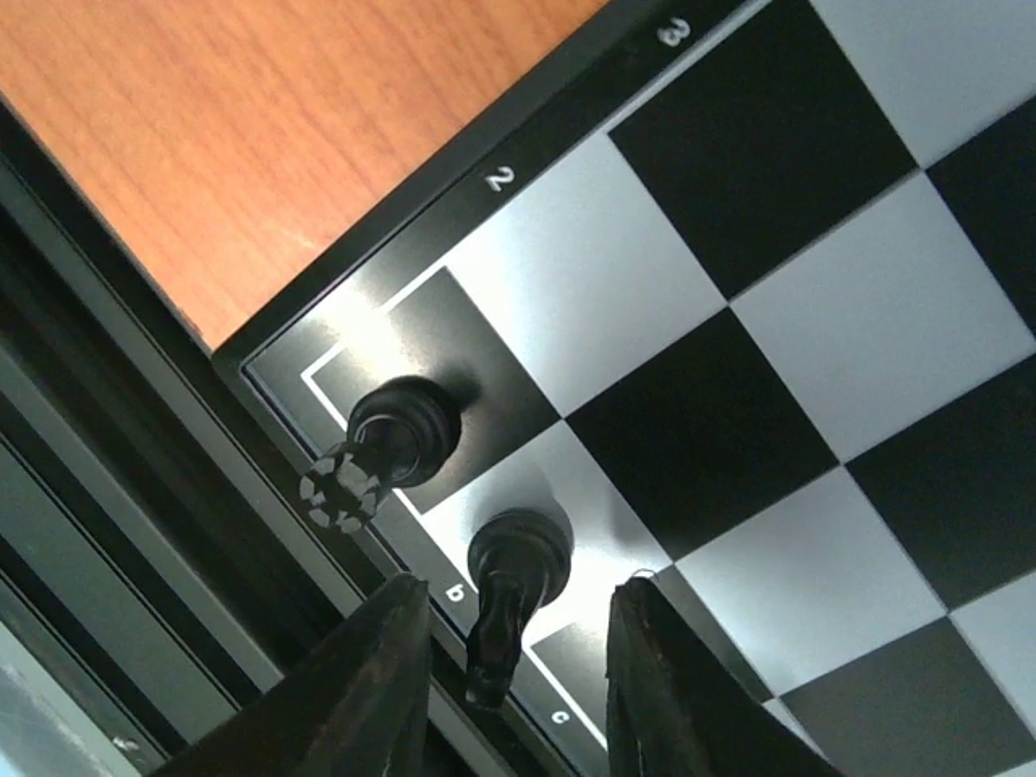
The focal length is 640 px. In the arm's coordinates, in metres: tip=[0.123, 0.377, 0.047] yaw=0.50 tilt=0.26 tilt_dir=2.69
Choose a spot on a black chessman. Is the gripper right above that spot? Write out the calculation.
Black chessman: at (405, 428)
Going straight down, the gripper lands at: (525, 612)
Offset right in the picture ≈ -0.021 m
Offset up in the picture ≈ 0.025 m
Picture right, in the arm's axes = (cos(yaw), sin(yaw)) = (cos(0.50), sin(0.50)) = (0.878, 0.479)
Picture up, in the arm's axes = (-sin(yaw), cos(yaw)) = (-0.479, 0.878)
Move = offset right * picture right + offset up * picture up = -0.021 * (0.878, 0.479) + 0.025 * (-0.479, 0.878) = (-0.030, 0.012) m
Goal = tip + move = (0.123, 0.377) + (-0.030, 0.012) = (0.093, 0.389) m
Distance to move = sqrt((-0.030)^2 + 0.012^2) = 0.032 m
Lined up (within 0.02 m)? 0.032 >= 0.02, so no
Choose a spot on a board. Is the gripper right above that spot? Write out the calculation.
Board: at (721, 306)
Going straight down, the gripper lands at: (525, 612)
Offset right in the picture ≈ 0.028 m
Offset up in the picture ≈ 0.044 m
Picture right, in the arm's axes = (cos(yaw), sin(yaw)) = (cos(0.50), sin(0.50)) = (0.878, 0.479)
Picture up, in the arm's axes = (-sin(yaw), cos(yaw)) = (-0.479, 0.878)
Move = offset right * picture right + offset up * picture up = 0.028 * (0.878, 0.479) + 0.044 * (-0.479, 0.878) = (0.004, 0.052) m
Goal = tip + move = (0.123, 0.377) + (0.004, 0.052) = (0.127, 0.429) m
Distance to move = sqrt(0.004^2 + 0.052^2) = 0.052 m
Lined up (within 0.02 m)? 0.052 >= 0.02, so no
